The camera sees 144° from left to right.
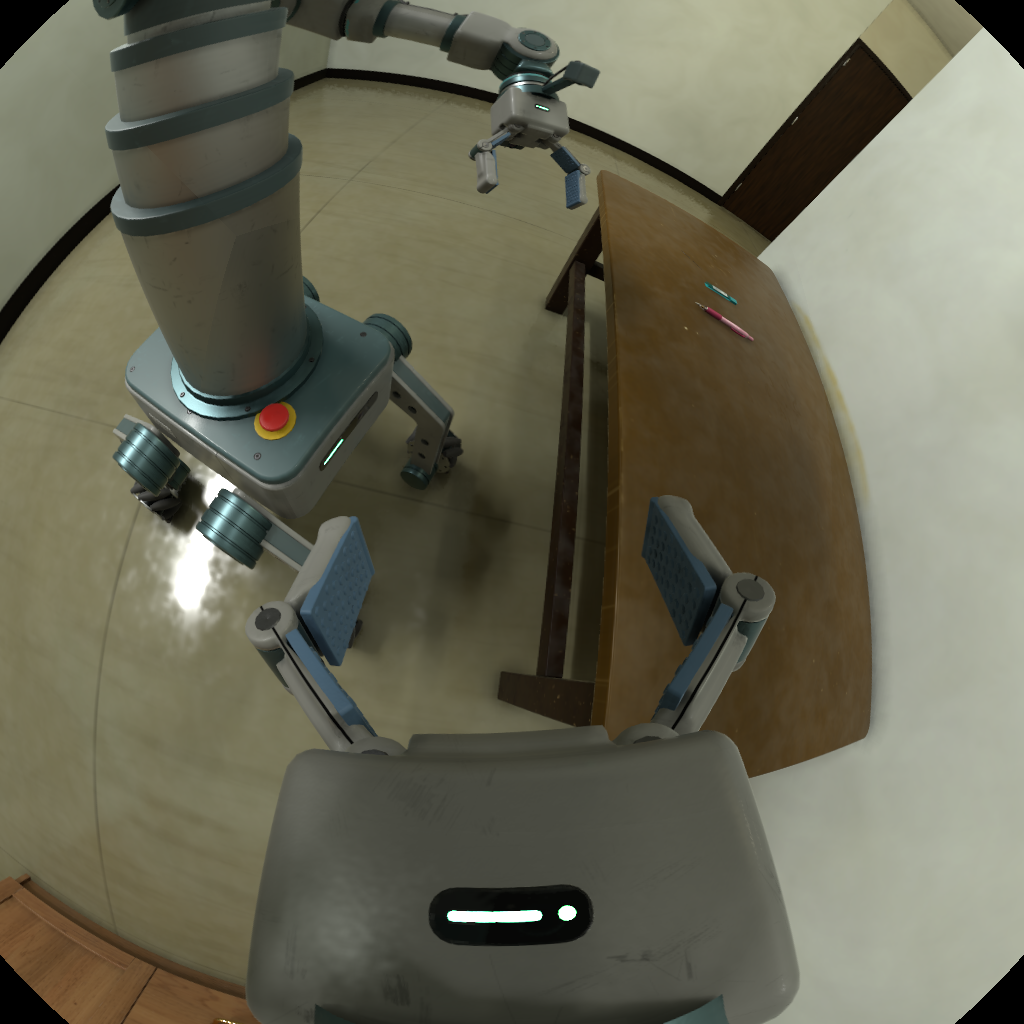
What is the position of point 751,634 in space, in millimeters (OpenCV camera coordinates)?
(60, 31, 87)

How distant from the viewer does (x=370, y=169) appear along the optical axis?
116.3cm

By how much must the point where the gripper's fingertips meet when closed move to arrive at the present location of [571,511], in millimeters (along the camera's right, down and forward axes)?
(102, -9, 539)

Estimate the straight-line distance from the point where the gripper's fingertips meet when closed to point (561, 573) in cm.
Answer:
51.1

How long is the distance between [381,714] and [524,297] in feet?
3.78

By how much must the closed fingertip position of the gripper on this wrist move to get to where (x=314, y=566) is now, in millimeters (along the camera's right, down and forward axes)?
(-54, 8, -30)

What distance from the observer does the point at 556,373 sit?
104.7 cm

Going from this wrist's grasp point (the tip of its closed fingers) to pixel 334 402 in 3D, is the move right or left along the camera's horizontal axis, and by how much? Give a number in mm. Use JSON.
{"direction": "left", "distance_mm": 189}

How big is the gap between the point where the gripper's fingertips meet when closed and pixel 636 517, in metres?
0.30

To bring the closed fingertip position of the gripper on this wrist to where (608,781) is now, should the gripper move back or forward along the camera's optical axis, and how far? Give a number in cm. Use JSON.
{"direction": "back", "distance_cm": 9.1}

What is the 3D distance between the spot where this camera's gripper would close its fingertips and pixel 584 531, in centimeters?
79.8

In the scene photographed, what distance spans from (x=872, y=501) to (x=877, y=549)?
0.10 meters

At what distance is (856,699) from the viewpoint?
0.46 metres

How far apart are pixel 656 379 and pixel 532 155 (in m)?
2.04

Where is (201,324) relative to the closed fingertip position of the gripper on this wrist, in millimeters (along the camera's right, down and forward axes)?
(-257, -164, 110)

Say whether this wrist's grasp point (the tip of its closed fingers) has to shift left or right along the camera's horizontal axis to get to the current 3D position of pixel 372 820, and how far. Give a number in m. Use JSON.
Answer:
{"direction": "left", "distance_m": 0.016}

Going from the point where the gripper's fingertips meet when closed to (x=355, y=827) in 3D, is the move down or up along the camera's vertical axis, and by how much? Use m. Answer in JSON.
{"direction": "down", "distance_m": 0.034}

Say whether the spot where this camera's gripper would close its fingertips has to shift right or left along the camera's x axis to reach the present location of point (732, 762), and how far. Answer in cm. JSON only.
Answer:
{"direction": "right", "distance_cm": 3.4}

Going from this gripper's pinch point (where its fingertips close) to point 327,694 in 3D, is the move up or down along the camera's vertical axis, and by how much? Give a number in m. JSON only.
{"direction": "down", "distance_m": 0.030}

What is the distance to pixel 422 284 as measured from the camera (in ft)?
3.32
